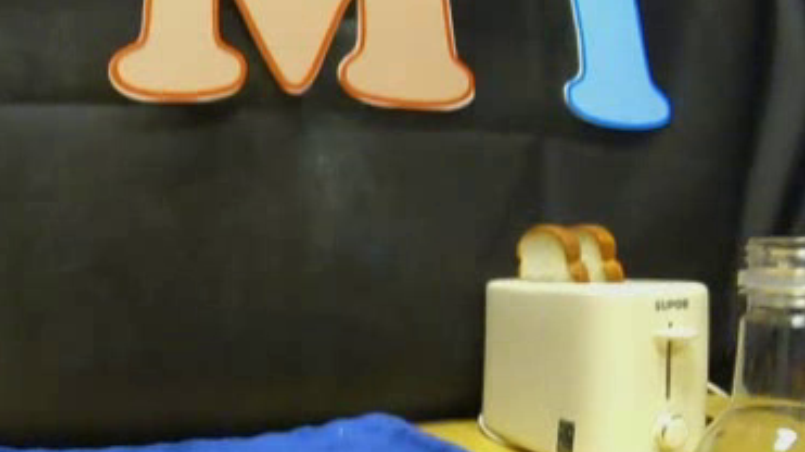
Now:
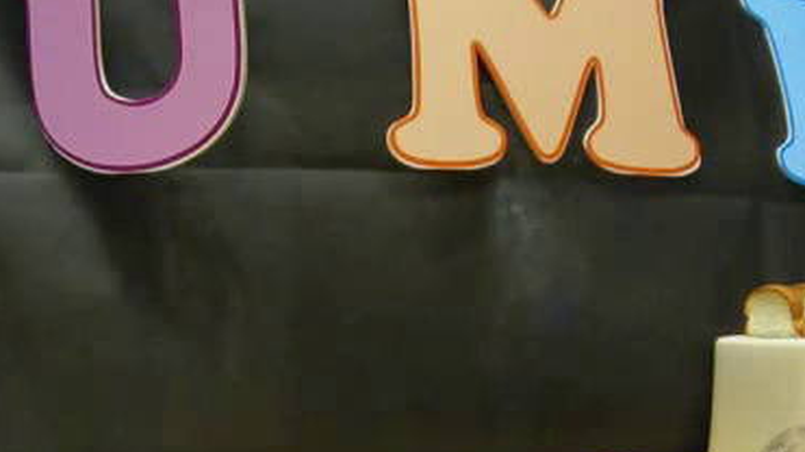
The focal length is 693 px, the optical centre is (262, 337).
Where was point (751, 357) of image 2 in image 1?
[524, 304]
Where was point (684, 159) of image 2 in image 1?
[454, 92]
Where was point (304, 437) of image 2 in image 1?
[34, 397]
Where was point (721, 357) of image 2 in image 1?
[492, 304]
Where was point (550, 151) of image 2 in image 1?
[297, 80]
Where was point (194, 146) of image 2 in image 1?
out of view
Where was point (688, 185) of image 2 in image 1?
[460, 120]
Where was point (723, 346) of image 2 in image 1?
[494, 292]
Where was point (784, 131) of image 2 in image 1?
[575, 67]
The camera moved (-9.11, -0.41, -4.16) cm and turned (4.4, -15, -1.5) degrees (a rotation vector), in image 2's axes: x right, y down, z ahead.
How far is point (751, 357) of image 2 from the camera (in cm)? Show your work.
Match in image 1: (524, 304)
Lens distortion: too large to triangulate
Estimated depth ~ 54.4 cm
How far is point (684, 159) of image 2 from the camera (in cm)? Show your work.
Match in image 1: (454, 92)
Lens distortion: too large to triangulate
Estimated depth ~ 60.6 cm
